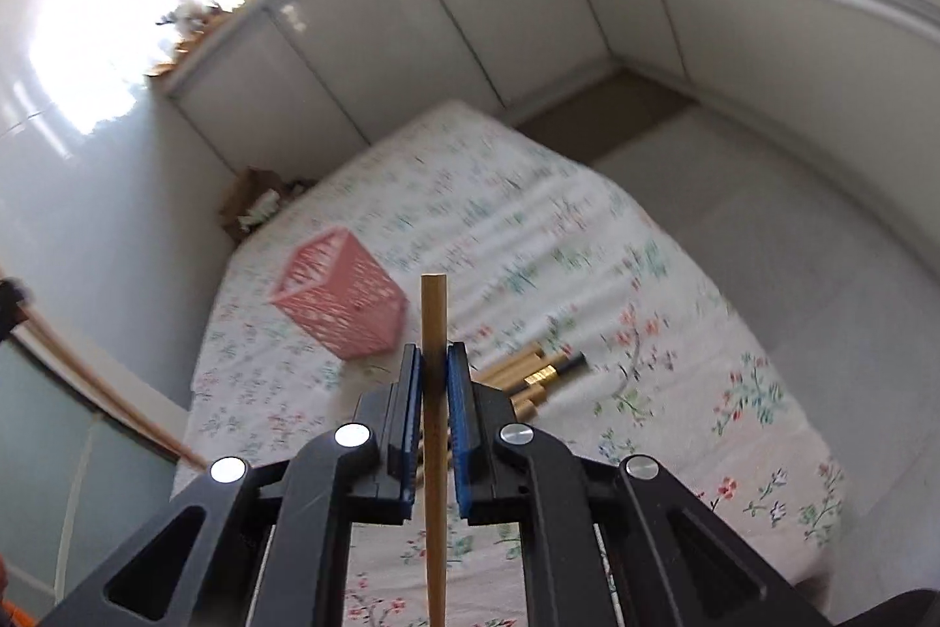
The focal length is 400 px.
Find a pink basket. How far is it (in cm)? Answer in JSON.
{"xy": [344, 308], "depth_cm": 30.6}
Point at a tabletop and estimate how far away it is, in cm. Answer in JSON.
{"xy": [670, 350], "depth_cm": 20.5}
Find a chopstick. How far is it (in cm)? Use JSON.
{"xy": [436, 481], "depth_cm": 11.8}
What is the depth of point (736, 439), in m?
0.147
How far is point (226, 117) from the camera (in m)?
0.976
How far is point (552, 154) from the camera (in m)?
0.444
